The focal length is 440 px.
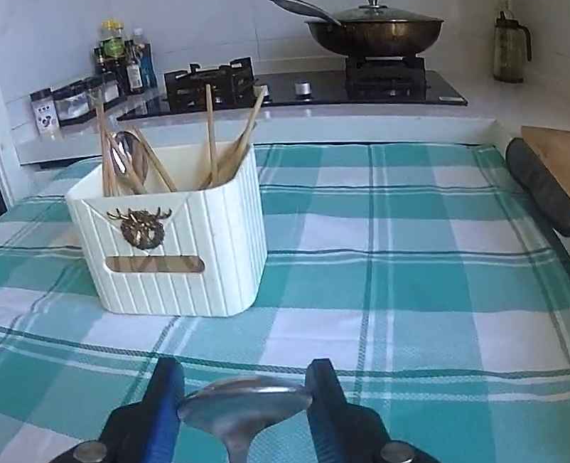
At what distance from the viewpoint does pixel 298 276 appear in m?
0.434

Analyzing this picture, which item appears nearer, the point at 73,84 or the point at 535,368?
the point at 535,368

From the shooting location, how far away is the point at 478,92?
884 millimetres

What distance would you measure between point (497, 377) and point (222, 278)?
238mm

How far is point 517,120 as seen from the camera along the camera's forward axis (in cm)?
67.6

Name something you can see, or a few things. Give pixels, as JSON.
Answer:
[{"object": "spoon", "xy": [243, 405]}]

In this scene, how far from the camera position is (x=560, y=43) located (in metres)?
0.766

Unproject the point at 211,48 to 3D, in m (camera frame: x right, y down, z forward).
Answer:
(-0.220, -0.578, 1.273)

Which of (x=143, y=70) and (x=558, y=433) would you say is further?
(x=143, y=70)

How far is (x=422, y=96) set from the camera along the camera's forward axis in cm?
83.7

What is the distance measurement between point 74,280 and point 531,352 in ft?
1.546

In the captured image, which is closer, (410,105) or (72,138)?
(410,105)

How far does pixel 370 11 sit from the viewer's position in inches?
34.16

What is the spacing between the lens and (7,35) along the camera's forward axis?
2.672 feet

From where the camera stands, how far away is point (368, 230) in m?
0.502

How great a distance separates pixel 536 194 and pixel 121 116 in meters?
0.847

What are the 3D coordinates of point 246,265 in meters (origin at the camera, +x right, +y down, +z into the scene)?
(-0.033, 0.030, 0.379)

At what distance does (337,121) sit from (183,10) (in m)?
0.799
